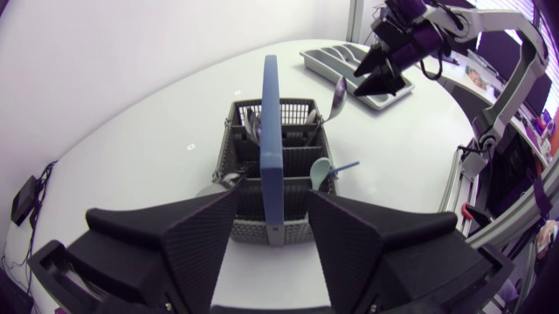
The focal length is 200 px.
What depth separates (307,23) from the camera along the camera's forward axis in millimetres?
975

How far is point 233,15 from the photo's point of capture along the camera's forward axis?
0.689 m

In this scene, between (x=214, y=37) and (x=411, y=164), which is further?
(x=214, y=37)

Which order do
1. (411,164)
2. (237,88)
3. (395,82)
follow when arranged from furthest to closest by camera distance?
(237,88) → (411,164) → (395,82)

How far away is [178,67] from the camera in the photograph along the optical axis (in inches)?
26.38

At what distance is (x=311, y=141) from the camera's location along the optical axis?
13.60 inches

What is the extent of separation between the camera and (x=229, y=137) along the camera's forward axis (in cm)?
32.6

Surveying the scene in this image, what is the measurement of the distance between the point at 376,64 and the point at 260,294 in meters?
0.463

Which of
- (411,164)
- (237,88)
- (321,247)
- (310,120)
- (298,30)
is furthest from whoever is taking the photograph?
(298,30)

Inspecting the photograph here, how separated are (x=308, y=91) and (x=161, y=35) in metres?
0.552

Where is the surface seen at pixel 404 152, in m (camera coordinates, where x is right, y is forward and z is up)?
(0.324, 0.401, -0.024)

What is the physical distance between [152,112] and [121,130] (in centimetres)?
12.3

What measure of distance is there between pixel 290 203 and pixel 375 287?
263mm

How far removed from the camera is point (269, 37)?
874 mm

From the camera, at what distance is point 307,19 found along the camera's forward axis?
37.51 inches

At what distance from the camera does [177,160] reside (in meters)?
0.415

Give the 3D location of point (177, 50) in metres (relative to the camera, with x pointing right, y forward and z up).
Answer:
(-0.350, 0.626, 0.346)

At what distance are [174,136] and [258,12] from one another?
0.664 meters

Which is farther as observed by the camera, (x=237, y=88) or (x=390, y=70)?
(x=237, y=88)

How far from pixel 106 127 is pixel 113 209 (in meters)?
0.372

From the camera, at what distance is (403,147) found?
1.345 ft

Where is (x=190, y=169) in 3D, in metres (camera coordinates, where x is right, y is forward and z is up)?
(-0.172, 0.397, -0.058)

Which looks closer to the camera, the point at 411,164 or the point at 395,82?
the point at 395,82
